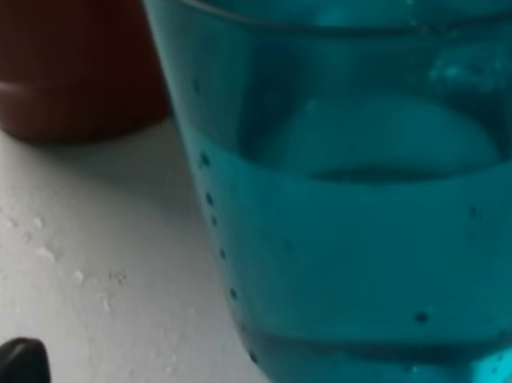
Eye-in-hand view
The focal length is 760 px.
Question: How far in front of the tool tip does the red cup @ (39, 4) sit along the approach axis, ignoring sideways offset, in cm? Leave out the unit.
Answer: 9.5

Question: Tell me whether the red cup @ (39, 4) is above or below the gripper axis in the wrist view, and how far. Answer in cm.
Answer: up by 3.8

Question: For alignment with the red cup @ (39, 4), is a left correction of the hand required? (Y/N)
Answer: Y

